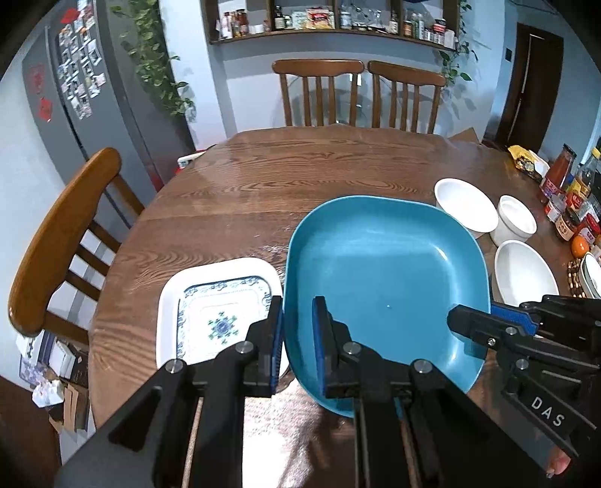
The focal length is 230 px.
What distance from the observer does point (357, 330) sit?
127 mm

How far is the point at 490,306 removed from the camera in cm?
10.1

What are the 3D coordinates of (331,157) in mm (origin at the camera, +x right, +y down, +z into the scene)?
(61, -181, 447)

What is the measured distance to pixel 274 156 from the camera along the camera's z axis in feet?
1.518

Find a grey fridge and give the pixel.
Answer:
(82, 97)

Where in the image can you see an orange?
[579,245]

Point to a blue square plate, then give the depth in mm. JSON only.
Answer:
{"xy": [383, 281], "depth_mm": 142}

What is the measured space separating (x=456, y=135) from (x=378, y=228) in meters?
1.654

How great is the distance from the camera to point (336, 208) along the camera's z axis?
5.84 inches

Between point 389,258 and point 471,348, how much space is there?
0.084 metres

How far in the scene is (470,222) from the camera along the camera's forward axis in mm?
308

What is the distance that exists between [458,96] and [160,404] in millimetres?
1728

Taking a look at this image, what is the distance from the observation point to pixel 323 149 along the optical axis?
467 mm

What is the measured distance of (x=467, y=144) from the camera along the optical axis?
508mm

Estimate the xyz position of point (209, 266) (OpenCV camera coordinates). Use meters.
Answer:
(-0.113, 0.026, 0.265)

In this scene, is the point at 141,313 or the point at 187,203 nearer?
the point at 141,313

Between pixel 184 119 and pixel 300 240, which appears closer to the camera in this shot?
pixel 300 240

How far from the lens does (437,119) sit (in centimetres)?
116.3

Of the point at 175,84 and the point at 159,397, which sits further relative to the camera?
the point at 175,84

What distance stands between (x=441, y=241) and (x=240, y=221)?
28.1cm

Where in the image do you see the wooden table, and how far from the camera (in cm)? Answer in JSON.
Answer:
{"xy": [301, 176], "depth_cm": 40.6}
